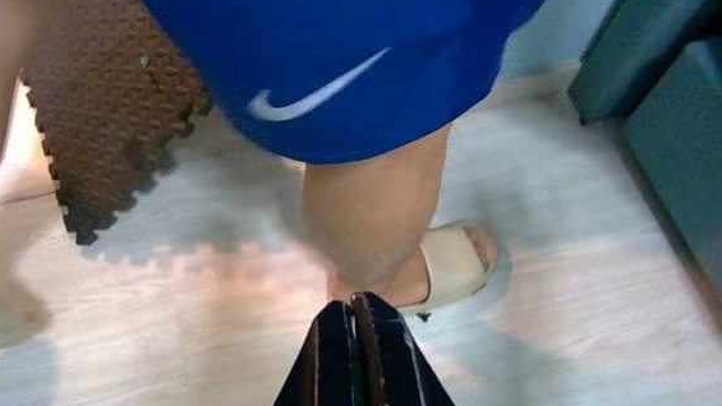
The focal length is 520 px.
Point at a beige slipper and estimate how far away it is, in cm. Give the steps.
Position in the image: (456, 270)
Opposite edges: (441, 305), (468, 223)
Size in pixels = √((468 - 441)² + (305 - 223)²) = 86 px
Actual size ≈ 12.2 cm
Depth = focal length · actual size / size in pixels = 520 · 12.2 / 86 = 73.8 cm
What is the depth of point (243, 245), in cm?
76.2
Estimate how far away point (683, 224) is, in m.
0.715
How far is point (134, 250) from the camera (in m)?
0.767
